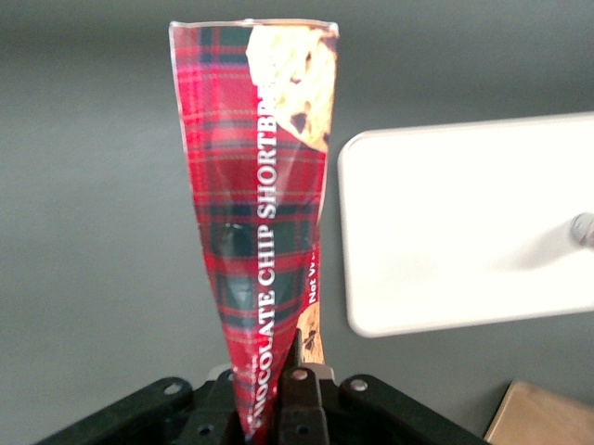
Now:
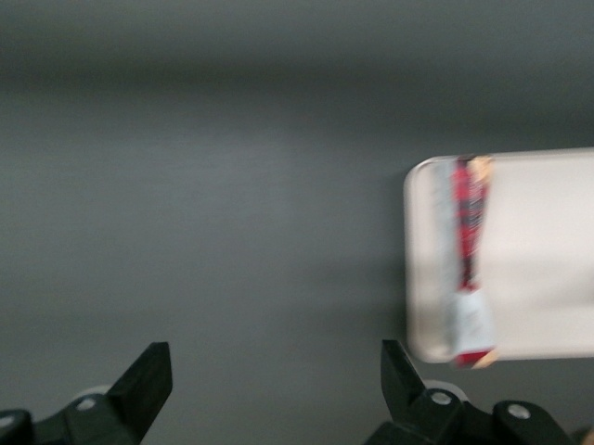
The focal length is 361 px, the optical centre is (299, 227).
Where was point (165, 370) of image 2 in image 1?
on the gripper
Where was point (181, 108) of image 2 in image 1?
[76, 81]
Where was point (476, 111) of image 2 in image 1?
[406, 83]
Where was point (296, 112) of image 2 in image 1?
hidden
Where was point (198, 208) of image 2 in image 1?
[108, 196]
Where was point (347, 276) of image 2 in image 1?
hidden
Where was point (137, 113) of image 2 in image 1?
[21, 87]
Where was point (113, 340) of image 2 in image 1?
[27, 344]
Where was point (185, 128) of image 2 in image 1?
[83, 105]
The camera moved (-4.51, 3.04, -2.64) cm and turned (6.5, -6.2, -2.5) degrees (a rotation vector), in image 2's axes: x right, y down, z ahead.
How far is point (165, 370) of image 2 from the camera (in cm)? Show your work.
Match in image 1: it moves with the camera, so can't triangulate
Estimated depth ≈ 14.3 cm
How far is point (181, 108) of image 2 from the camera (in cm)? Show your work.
Match in image 1: (76, 81)
Lens distortion: small
Corrected for the turn = (76, 81) rotated by (-6.5, 6.2, 2.5) degrees = (139, 126)
Parallax in x = 139 − 181 = -42 px
Pixels from centre = 139 − 299 = -160 px
Depth = (focal length × move right − pixels from centre × move ahead) ÷ parallax = (361 × (-4.51) − (-160) × (-2.64)) ÷ (-42) = (-1628.11 − 422.4) ÷ (-42) = -2050.51 ÷ (-42) = 48.8 cm
